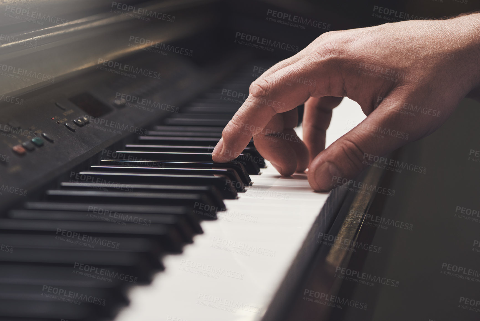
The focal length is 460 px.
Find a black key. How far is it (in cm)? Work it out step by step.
Pixel: (111, 219)
Endpoints: (9, 211), (193, 230)
Apparent span = sqrt((193 - 9)**2 + (230 - 211)**2) = 185 px
Physical span ~ 8.9 cm
Distance = focal length * physical span / apparent span = 460 * 8.9 / 185 = 22.1 cm
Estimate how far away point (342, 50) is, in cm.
26.0
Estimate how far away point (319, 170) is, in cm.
25.2
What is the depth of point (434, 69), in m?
0.252
